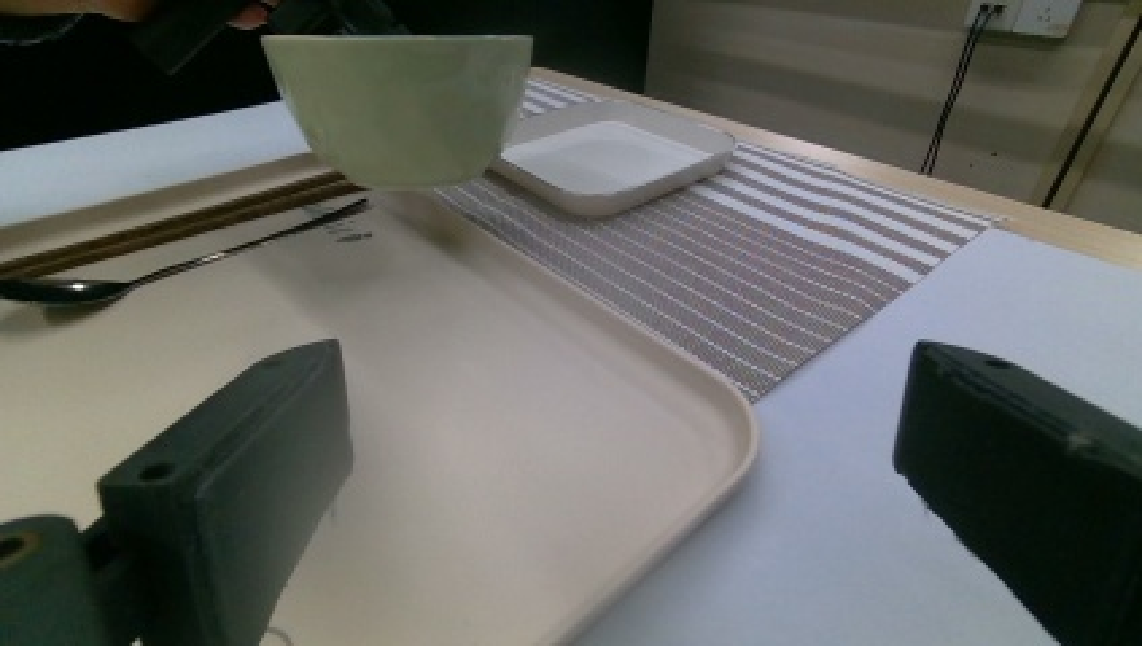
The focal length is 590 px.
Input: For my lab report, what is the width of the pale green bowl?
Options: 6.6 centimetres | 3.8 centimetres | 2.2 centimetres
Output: 6.6 centimetres
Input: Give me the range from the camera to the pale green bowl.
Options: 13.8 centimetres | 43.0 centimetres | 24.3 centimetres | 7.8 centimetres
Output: 24.3 centimetres
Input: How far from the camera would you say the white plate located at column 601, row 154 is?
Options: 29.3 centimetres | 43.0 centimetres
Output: 43.0 centimetres
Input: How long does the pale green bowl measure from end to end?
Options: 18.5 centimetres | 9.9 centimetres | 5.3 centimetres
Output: 9.9 centimetres
